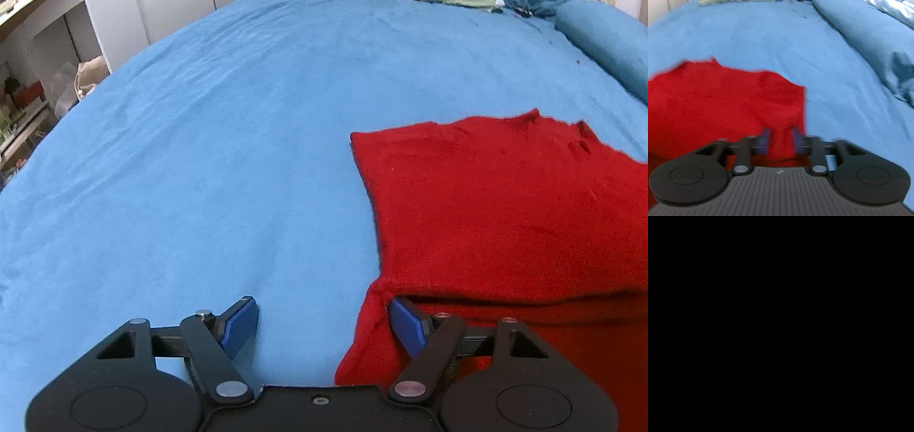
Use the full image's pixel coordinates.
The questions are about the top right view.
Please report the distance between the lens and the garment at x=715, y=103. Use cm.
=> 19
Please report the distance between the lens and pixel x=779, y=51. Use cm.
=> 30
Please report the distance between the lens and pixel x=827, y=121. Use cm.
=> 20
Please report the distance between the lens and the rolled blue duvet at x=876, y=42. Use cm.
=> 24
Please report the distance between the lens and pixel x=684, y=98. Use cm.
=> 18
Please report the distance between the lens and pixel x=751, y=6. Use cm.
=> 60
